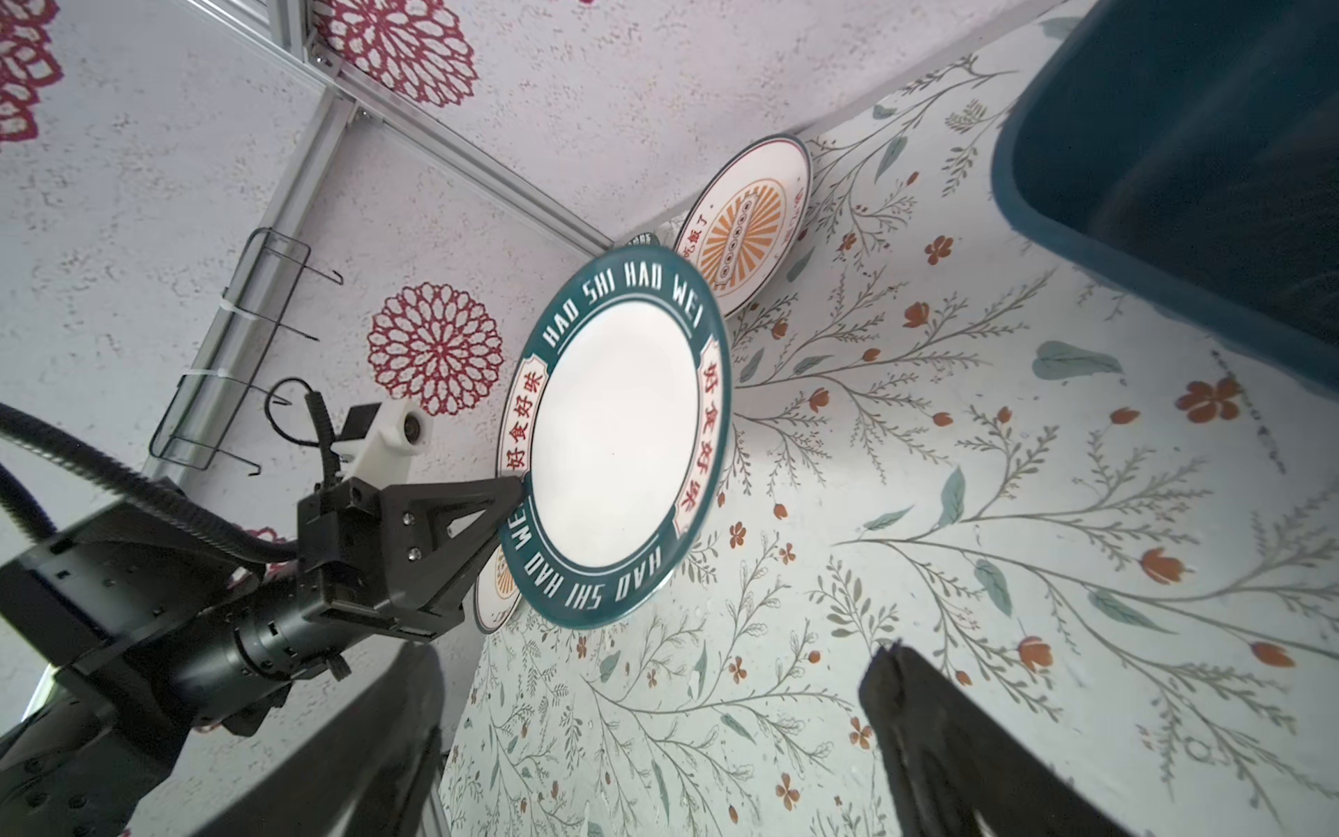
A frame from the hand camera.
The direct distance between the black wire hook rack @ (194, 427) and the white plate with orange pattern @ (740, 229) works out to 58 centimetres.
